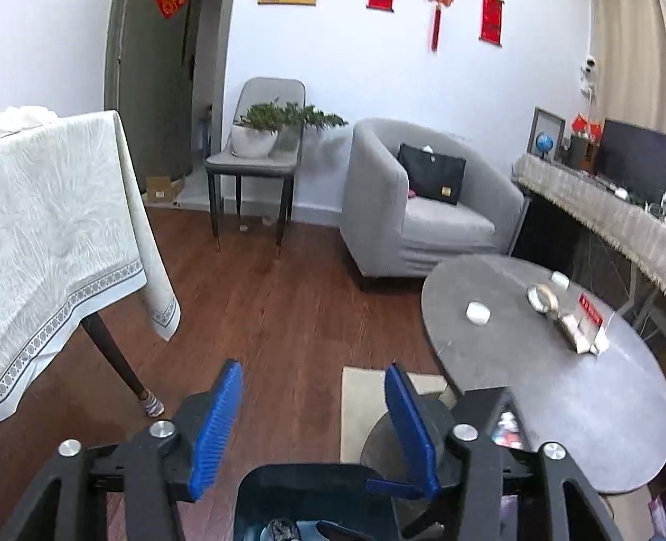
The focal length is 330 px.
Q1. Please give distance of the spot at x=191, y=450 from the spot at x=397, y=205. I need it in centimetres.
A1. 110.1 centimetres.

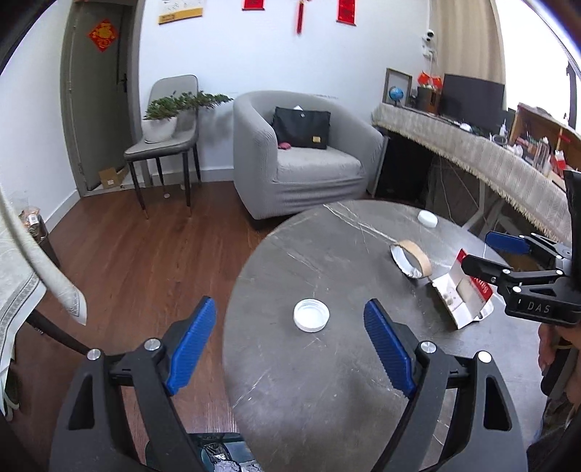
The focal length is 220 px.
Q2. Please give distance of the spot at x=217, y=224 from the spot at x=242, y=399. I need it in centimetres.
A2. 111.8 centimetres.

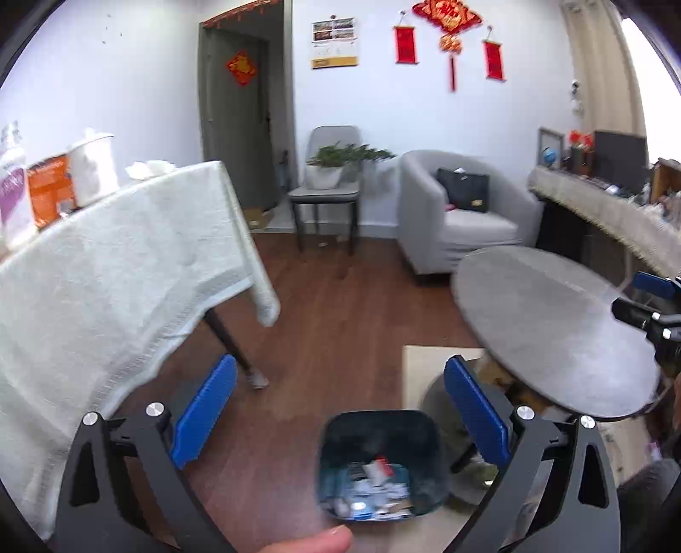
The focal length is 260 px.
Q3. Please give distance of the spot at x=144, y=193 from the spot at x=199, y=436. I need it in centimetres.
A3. 38.9 centimetres.

